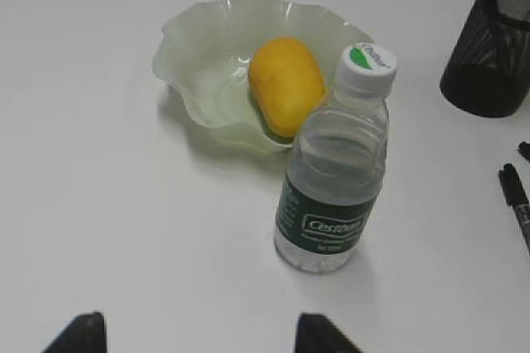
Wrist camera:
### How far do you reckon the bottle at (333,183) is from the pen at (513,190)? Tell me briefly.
Just about 8.7 inches.

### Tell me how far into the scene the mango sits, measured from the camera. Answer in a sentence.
The mango sits about 19.8 inches away.

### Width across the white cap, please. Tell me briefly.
Something like 1.1 inches.

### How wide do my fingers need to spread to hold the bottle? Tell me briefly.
About 2.2 inches across.

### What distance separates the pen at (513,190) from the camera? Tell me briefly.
Roughly 19.3 inches from the viewpoint.

